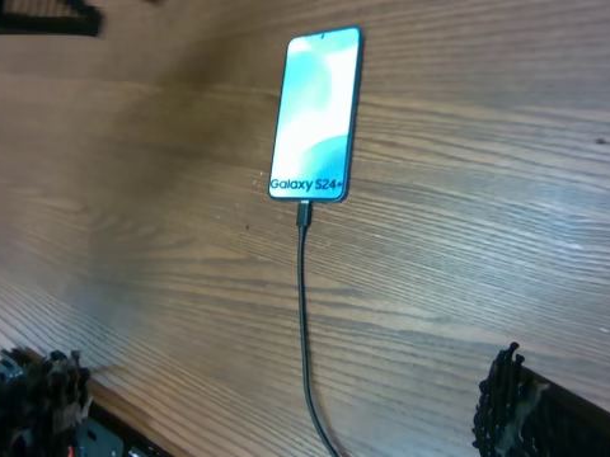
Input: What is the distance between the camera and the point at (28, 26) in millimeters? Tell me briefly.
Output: Looks like 265 millimeters.
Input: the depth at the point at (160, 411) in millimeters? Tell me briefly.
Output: Its depth is about 408 millimeters.
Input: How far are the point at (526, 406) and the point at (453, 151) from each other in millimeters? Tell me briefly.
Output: They're about 270 millimeters apart.
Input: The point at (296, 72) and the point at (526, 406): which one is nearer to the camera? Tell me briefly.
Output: The point at (526, 406) is closer.
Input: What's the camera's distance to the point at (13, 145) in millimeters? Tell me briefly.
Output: Depth: 600 millimeters.
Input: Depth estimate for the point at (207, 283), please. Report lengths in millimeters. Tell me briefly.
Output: Maybe 405 millimeters.
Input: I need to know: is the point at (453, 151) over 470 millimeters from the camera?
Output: no
